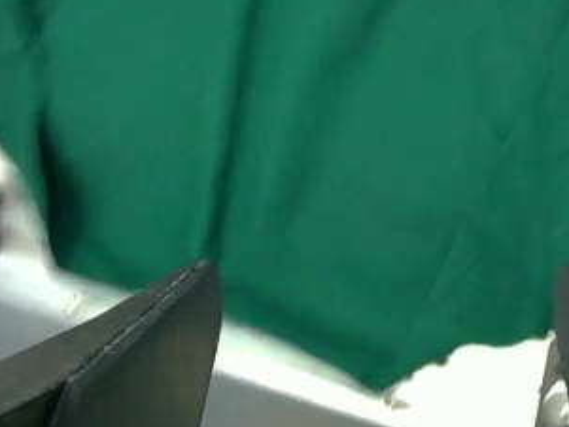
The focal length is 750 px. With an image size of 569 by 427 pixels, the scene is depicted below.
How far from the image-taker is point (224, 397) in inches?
19.28

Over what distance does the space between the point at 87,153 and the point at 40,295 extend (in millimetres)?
116

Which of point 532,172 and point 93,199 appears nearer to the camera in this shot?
point 532,172

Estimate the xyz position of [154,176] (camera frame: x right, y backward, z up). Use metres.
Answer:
(-0.082, -0.490, 0.024)

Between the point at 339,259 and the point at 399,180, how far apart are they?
61 mm

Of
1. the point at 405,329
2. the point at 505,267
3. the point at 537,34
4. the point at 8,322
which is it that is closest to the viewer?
the point at 537,34

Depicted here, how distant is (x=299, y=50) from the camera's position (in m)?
0.421

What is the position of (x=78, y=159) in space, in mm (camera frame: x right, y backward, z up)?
(-136, -520, 37)

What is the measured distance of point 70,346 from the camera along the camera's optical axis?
0.103m

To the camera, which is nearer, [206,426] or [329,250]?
[329,250]

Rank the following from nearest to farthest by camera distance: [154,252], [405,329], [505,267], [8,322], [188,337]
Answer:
[188,337] < [505,267] < [405,329] < [154,252] < [8,322]

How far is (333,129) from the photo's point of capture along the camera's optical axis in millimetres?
421

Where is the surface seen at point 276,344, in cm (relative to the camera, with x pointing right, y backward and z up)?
(-0.3, -46.3, -8.0)

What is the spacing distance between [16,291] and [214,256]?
0.181m

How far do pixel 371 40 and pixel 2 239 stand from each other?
1.069 feet

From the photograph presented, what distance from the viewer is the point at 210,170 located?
46.6 centimetres

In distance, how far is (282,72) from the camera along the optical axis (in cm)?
43.0

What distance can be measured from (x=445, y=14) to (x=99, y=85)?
0.239 meters

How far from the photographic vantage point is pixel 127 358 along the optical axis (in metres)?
0.107

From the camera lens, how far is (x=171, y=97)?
472 millimetres

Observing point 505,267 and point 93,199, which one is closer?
point 505,267

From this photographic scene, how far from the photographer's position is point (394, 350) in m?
0.423

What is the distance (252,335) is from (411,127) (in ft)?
0.547
